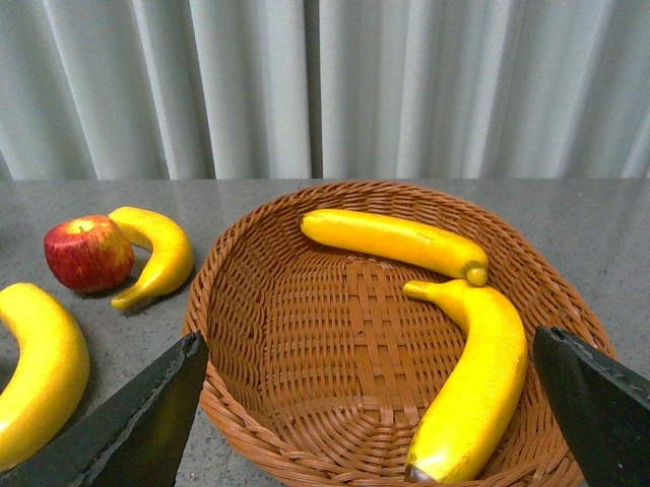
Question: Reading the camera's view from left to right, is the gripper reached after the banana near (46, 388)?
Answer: yes

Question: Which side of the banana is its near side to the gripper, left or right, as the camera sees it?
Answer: right

